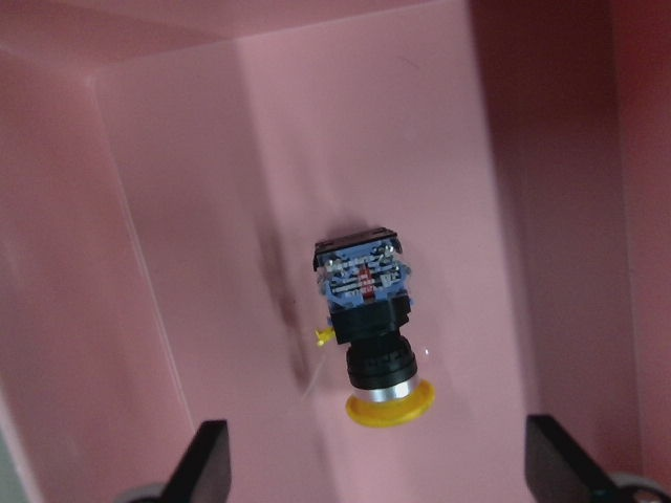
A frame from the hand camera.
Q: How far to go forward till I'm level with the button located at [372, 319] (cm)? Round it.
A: 3 centimeters
